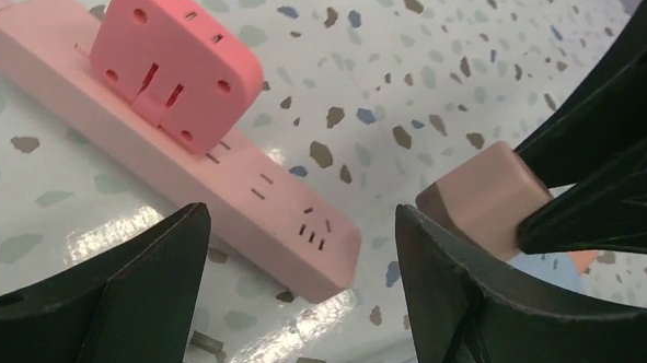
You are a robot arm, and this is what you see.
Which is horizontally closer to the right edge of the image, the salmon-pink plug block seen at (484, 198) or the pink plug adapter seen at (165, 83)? the salmon-pink plug block
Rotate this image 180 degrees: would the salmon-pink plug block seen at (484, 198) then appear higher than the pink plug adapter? yes
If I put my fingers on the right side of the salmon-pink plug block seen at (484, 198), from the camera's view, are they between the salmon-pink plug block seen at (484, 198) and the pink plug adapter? no
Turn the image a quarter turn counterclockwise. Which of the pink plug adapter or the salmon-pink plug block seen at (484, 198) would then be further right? the salmon-pink plug block
